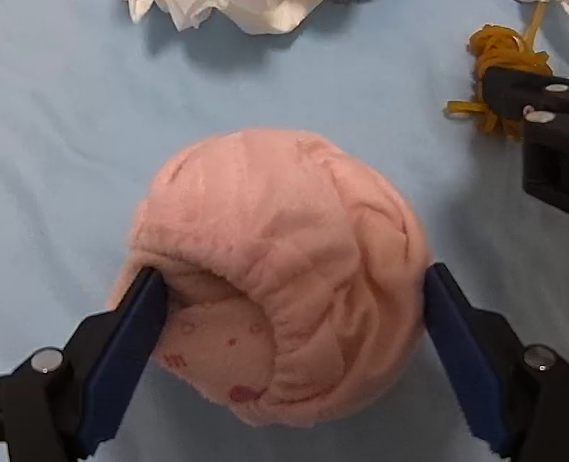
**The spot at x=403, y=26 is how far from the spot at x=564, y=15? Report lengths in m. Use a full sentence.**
Taking depth into account, the spot at x=564, y=15 and the spot at x=403, y=26 are 0.101 m apart.

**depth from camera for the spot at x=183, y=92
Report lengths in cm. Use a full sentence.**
Along the camera's viewing axis, the spot at x=183, y=92 is 16.0 cm out.

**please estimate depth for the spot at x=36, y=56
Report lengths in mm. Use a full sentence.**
The range from the camera to the spot at x=36, y=56 is 159 mm.

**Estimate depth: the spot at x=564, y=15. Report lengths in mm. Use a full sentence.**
Measured from the camera, the spot at x=564, y=15 is 175 mm away.

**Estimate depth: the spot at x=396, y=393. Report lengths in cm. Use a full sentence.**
Relative to the camera, the spot at x=396, y=393 sits at a depth of 15.0 cm.

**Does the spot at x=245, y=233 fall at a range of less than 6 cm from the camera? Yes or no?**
No.

